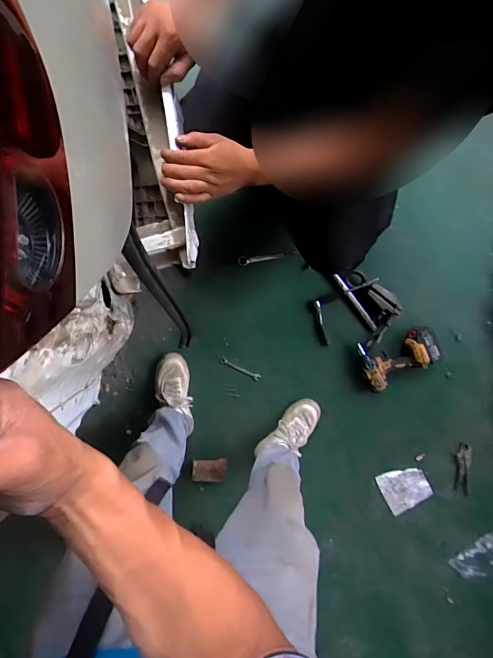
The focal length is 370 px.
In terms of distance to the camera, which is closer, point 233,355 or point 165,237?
point 165,237

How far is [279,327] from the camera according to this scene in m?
1.189

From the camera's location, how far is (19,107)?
240 millimetres

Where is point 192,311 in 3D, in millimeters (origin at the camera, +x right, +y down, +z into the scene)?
(-166, -53, 1156)

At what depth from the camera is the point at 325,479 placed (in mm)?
1307

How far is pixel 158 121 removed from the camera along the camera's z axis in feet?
2.083

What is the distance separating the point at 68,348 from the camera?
0.449m

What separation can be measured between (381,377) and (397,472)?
12.73 inches

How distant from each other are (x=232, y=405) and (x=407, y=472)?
602 millimetres

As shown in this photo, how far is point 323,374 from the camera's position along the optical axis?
1.191 metres

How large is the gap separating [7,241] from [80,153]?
0.134m

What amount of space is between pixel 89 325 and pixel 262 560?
0.427 metres

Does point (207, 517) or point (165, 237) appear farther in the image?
point (207, 517)

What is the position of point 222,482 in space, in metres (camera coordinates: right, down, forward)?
(-0.078, 0.495, 1.203)

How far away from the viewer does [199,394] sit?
1.219 m

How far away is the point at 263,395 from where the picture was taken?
1186 millimetres

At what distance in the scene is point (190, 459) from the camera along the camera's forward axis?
1.224 meters

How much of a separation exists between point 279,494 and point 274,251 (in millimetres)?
713

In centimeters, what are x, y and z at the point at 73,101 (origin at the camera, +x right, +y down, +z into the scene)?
(-14.1, -18.5, 30.4)

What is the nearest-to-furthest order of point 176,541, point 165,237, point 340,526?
point 176,541 < point 165,237 < point 340,526

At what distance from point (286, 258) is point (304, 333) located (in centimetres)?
24.4

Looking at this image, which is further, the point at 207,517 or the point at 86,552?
the point at 207,517

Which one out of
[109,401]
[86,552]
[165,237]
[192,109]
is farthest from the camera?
[109,401]
